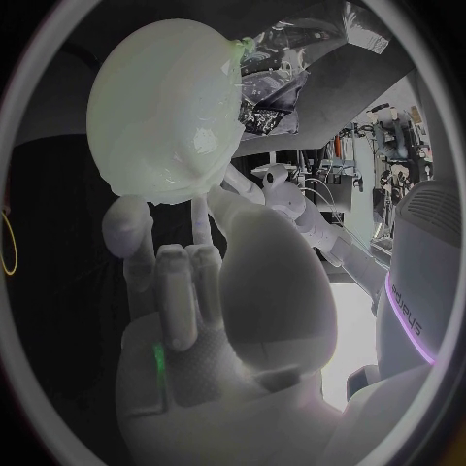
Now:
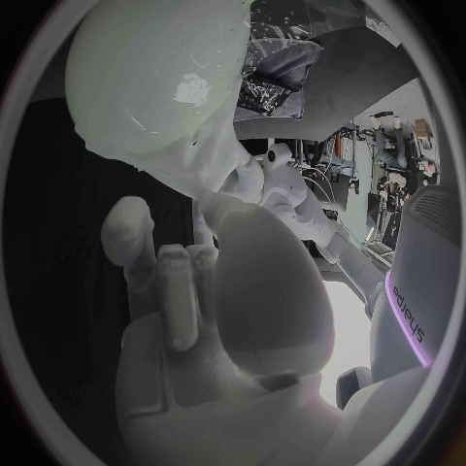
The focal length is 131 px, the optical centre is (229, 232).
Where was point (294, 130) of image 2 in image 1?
[292, 143]
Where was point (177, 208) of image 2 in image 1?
[185, 226]
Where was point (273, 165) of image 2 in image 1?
[272, 186]
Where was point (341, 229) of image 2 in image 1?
[343, 233]
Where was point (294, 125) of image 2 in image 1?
[291, 139]
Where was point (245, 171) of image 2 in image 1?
[247, 195]
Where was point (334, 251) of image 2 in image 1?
[338, 255]
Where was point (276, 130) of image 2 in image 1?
[275, 145]
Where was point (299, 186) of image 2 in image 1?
[297, 201]
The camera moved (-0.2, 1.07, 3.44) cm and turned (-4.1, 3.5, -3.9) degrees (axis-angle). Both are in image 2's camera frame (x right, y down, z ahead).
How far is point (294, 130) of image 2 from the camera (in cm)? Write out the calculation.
In image 1: (292, 143)
Lens distortion: too large to triangulate
Depth ≈ 43.9 cm
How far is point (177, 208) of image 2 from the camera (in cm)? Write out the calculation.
In image 1: (185, 226)
Lens distortion: small
With the camera's turn undone = (185, 226) rotated by (4.1, -3.5, 3.9) degrees = (176, 213)
Disparity in y = 213 − 208 = 5 px, too small to triangulate
Depth ≈ 93.2 cm
